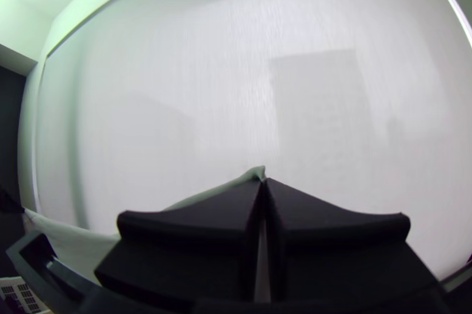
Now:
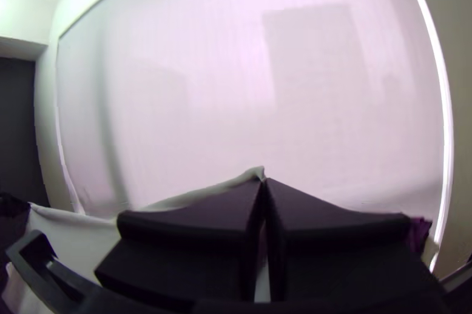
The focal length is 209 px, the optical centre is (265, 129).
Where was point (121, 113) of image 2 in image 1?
[87, 162]
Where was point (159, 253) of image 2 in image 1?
on the gripper
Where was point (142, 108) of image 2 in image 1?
[108, 162]
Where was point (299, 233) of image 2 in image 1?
on the gripper
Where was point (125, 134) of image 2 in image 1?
[90, 190]
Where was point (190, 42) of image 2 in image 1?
[173, 76]
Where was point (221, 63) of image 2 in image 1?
[212, 112]
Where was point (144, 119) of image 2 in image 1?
[110, 177]
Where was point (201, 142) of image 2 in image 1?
hidden
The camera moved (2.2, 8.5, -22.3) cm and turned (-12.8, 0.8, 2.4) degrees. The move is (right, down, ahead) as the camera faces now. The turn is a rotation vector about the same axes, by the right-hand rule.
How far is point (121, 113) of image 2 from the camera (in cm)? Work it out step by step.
Match in image 1: (87, 162)
Lens distortion: too large to triangulate
Estimated depth ~ 69.8 cm
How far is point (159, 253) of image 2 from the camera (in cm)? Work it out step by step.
Match in image 1: it moves with the camera, so can't triangulate
Estimated depth ~ 3.6 cm
